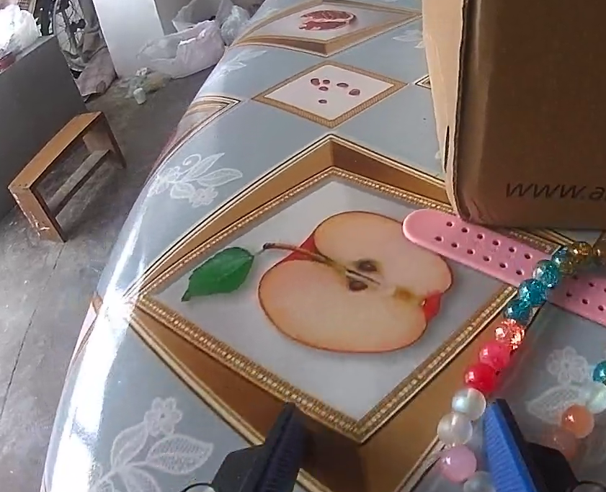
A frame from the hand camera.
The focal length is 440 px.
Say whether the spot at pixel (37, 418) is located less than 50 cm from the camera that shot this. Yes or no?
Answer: no
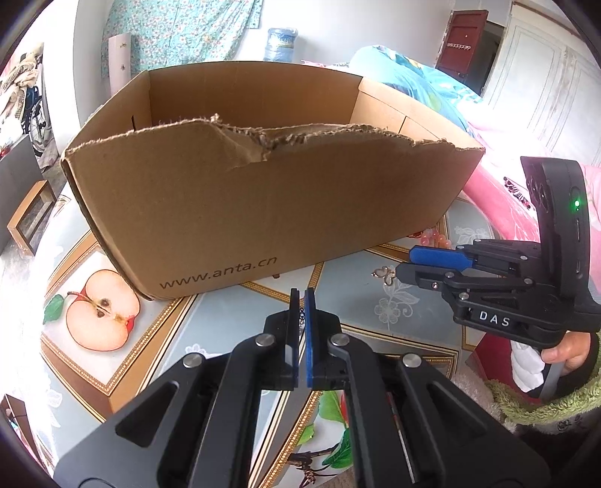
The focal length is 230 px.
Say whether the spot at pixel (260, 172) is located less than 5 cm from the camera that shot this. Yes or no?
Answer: no
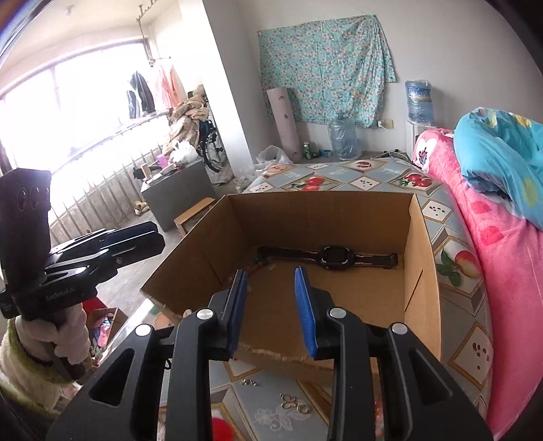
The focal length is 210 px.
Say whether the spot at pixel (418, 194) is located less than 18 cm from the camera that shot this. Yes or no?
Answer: no
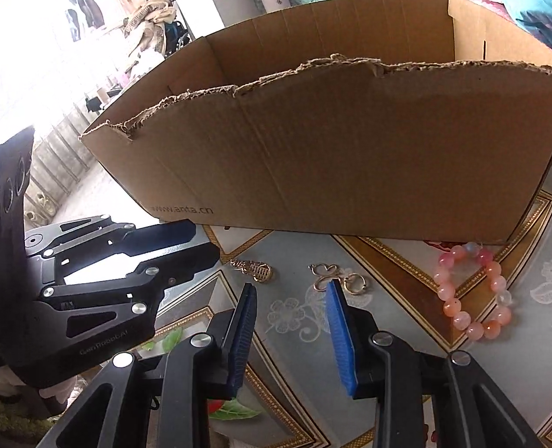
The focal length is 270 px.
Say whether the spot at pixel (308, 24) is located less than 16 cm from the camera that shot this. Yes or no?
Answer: no
